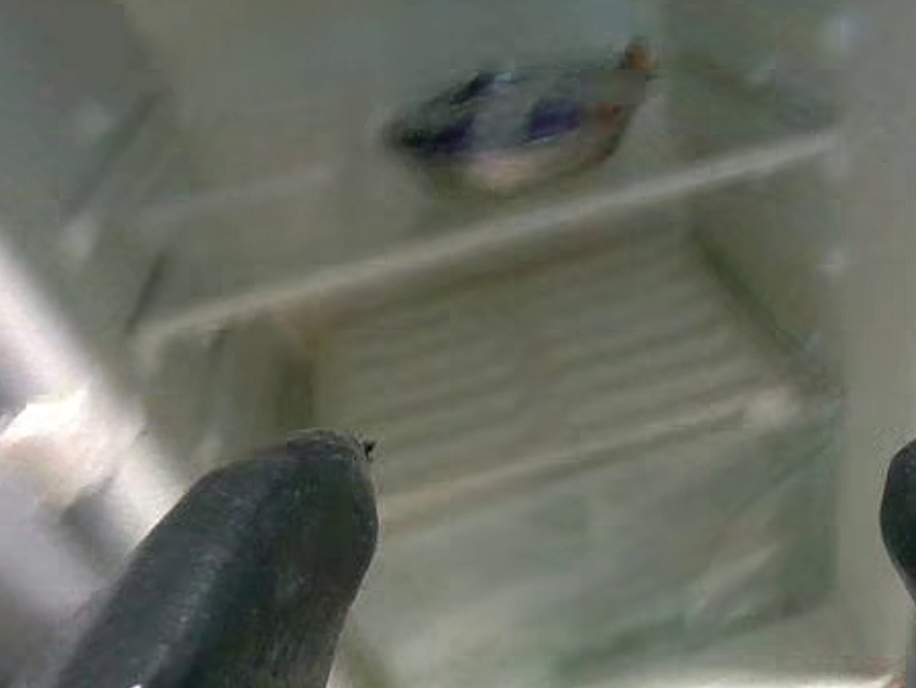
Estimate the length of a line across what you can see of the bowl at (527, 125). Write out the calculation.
Real size ≈ 13.3 cm
Edge pixels: (394, 151), (640, 104)
Apparent size = √((640 - 394)² + (151 - 104)²) = 250 px
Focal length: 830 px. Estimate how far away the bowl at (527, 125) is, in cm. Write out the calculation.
Distance = focal length · real size / apparent size = 830 · 13.3 / 250 = 44.2 cm
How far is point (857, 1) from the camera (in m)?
0.383
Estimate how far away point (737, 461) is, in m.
0.547
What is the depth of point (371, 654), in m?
0.570
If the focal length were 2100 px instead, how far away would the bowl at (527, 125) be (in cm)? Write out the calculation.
Distance = focal length · real size / apparent size = 2100 · 13.3 / 250 = 111.7 cm
